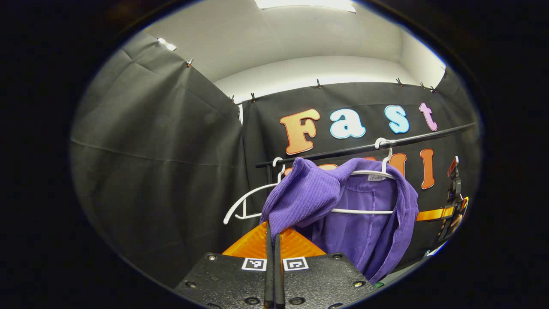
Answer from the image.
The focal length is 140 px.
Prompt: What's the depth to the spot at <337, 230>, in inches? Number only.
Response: 7.0

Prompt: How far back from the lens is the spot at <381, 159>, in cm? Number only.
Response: 61.2

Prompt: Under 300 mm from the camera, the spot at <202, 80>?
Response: No.

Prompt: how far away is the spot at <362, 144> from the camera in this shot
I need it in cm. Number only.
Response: 68.4

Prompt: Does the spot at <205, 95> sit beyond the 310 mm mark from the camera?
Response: Yes.

